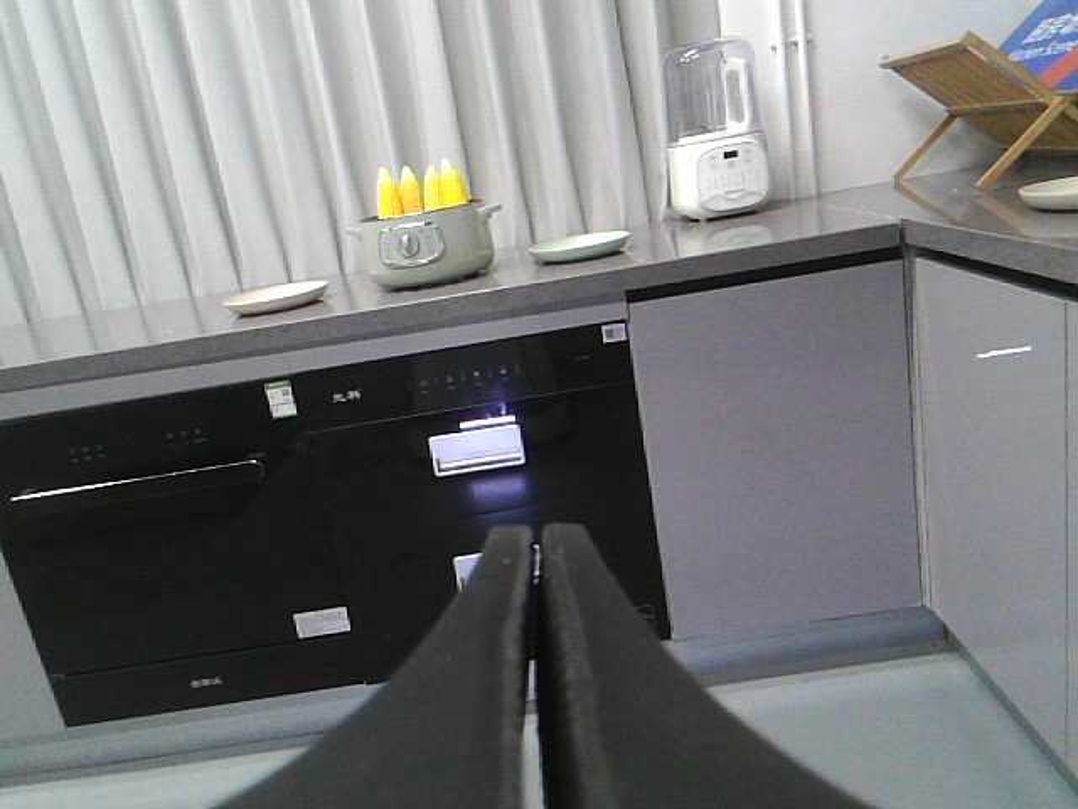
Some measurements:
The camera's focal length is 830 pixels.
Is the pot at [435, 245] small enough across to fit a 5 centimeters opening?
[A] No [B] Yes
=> [A]
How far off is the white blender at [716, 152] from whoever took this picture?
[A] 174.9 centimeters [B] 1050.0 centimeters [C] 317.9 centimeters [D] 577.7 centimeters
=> [A]
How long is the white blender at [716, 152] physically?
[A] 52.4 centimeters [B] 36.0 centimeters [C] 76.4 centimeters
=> [B]
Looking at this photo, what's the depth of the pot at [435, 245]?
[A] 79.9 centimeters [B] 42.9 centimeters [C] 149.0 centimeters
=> [C]
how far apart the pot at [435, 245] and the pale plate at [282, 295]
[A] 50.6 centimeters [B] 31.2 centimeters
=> [B]
